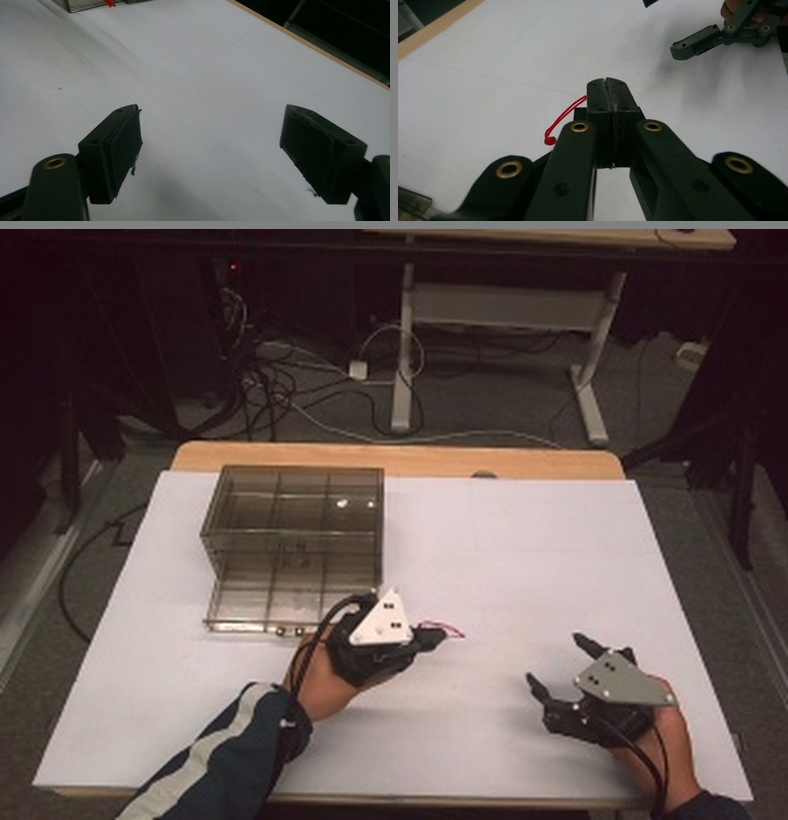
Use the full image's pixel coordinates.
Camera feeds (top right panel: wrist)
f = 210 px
Say how much deeper the spot at (454, 76) sits than the spot at (628, 204). (in inches) Round it. Return JSON.

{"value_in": 5}

Say how much deeper the spot at (435, 121) sits than the spot at (612, 154). (in inches) Round it. Return JSON.

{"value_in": 5}

Tell me the distance from the camera to the spot at (403, 109). (in inches) Round it. Return JSON.

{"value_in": 9}

Distance of the spot at (471, 136) from camera < 20 inches? Return JSON.

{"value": true}

How far is the spot at (454, 76) from the spot at (492, 120) in inches? Round it. Return JSON.

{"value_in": 4}

Need depth of the spot at (492, 120) from the camera. (in inches) Round it. Return JSON.

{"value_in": 9}

